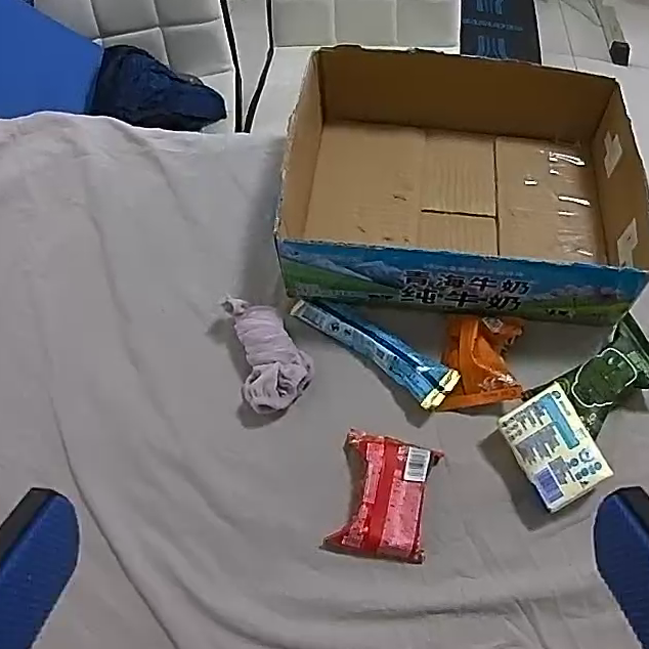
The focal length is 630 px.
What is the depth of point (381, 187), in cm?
63.6
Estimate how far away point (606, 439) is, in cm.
51.1
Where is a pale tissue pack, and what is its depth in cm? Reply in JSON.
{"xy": [547, 435], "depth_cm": 48.3}
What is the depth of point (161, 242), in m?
0.617
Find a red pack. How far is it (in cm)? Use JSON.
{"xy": [382, 528], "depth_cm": 46.3}
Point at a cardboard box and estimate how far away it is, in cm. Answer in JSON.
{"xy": [439, 181], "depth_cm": 63.9}
